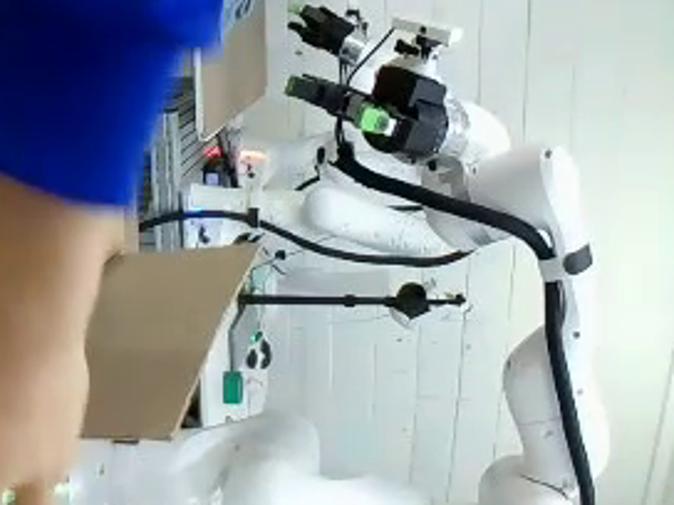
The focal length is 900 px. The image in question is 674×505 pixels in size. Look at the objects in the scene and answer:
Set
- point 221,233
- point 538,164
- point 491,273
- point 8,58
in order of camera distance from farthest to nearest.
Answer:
point 491,273 → point 221,233 → point 538,164 → point 8,58

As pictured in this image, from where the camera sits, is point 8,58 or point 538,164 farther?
point 538,164

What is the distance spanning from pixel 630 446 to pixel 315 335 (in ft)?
5.234

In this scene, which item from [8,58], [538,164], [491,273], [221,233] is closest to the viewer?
[8,58]

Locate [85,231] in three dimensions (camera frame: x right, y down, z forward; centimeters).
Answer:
(-9.2, -0.8, 32.3)

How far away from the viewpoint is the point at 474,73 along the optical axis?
141.50 inches

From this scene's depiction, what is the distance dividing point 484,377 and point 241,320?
1.470 meters

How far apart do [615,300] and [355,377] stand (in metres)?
1.183

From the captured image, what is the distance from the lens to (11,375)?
0.328 meters

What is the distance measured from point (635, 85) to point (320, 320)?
5.332 feet

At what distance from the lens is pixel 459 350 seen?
3705 millimetres

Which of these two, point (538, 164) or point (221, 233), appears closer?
point (538, 164)

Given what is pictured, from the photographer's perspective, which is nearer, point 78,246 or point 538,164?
point 78,246

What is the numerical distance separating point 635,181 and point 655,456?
4.309ft

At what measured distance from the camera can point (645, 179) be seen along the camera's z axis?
3.621m

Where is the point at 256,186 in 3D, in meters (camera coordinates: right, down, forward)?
(-0.214, -0.177, 2.406)

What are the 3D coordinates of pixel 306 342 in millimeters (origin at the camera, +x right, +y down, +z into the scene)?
(-127, 378, 3761)

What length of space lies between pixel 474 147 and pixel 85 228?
722 millimetres

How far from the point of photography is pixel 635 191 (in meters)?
3.643

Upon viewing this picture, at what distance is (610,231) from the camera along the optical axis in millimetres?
3712

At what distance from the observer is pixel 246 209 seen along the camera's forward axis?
2102 millimetres

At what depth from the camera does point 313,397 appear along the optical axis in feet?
12.572

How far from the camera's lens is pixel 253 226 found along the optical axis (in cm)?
212.1
